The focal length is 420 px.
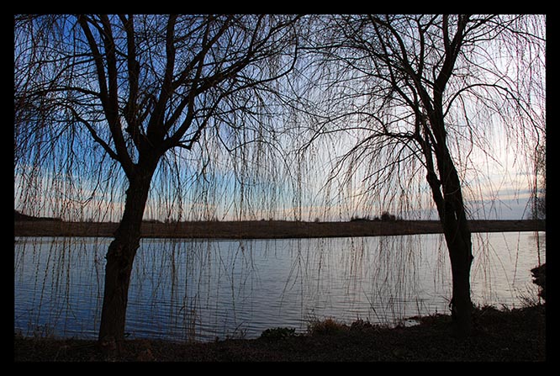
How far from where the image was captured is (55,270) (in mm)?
3006

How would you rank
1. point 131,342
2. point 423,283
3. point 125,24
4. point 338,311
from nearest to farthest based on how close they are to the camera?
point 125,24 < point 131,342 < point 338,311 < point 423,283

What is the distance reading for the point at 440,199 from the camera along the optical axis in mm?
3520

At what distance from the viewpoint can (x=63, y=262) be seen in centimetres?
286

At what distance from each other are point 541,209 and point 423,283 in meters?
4.38

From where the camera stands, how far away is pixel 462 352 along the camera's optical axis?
3197mm

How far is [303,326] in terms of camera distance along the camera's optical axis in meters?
5.04

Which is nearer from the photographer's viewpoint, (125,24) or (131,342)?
(125,24)

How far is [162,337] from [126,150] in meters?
2.19

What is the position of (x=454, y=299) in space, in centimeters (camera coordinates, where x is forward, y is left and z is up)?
(357, -150, -96)

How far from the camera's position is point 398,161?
328cm

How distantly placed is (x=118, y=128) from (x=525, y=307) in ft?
15.1

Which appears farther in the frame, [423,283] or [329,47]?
[423,283]

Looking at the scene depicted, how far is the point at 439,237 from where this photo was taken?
12.1 ft

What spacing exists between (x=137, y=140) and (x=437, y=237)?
2.84 metres

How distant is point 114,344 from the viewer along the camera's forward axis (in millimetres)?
3025

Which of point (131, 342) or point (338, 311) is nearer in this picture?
point (131, 342)

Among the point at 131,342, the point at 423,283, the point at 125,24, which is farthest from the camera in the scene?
the point at 423,283

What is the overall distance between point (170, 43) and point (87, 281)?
2004 mm

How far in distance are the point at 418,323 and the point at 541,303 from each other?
144 centimetres

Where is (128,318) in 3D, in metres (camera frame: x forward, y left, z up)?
(5.16, 1.89, -1.62)

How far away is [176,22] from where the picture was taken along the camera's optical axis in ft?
9.52

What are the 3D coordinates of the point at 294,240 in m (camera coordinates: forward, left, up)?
(3.21, -0.11, -0.41)
